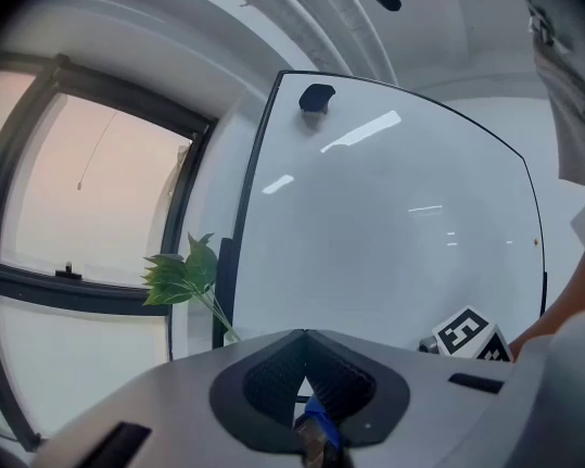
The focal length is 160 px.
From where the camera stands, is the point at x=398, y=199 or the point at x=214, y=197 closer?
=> point at x=398, y=199
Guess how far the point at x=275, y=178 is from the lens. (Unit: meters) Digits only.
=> 0.340
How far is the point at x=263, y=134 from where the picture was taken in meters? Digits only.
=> 0.365
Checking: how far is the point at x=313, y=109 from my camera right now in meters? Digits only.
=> 0.329
